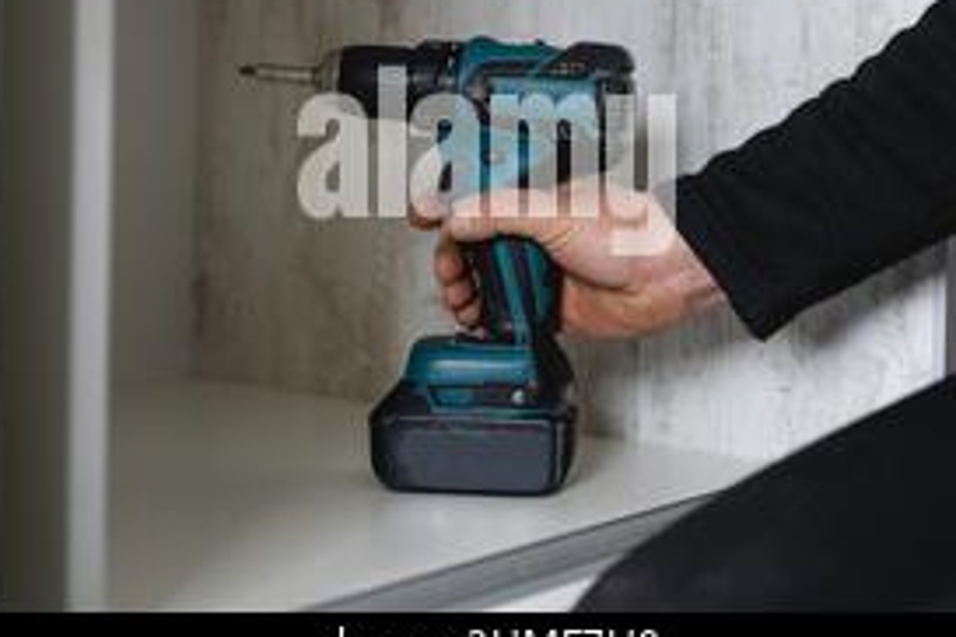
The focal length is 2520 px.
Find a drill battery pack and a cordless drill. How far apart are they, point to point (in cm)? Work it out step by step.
Drill battery pack: at (470, 446), depth: about 132.8 cm
Cordless drill: at (516, 281), depth: about 135.1 cm
Gap across the image: about 8.9 cm
Depth gap = 135.1 - 132.8 = 2.3 cm
Distance = sqrt(gap across the image^2 + depth gap^2) = sqrt(8.9^2 + 2.3^2) = 9.2 cm
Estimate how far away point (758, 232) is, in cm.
124.1
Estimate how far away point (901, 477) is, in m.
1.044
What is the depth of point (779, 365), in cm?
141.3
